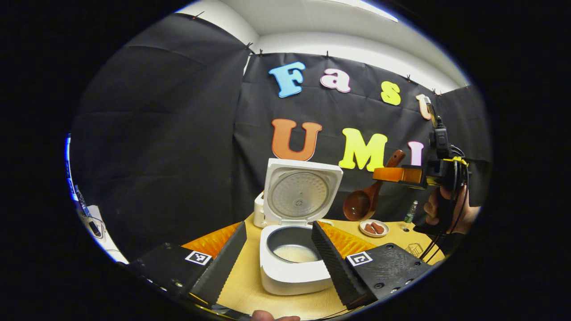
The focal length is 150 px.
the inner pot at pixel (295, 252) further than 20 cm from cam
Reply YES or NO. YES
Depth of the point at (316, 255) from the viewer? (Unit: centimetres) The depth is 39.0 cm.
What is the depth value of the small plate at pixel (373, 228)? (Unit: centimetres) The depth is 60.6 cm.
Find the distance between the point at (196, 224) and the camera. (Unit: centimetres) It's 67.1 cm away.
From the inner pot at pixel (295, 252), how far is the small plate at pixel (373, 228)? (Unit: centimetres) I'd say 50.8 cm.
